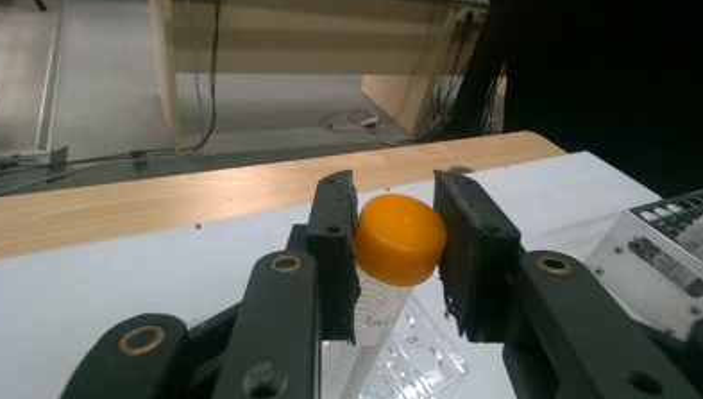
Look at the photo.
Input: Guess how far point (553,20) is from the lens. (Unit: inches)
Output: 49.7 in
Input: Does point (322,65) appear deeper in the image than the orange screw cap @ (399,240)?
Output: Yes
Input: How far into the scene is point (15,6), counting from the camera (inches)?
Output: 97.2 in
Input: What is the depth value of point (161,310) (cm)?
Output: 26.5 cm
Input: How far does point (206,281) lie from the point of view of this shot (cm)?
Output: 29.0 cm
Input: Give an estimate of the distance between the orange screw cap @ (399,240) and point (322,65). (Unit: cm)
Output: 159.2 cm
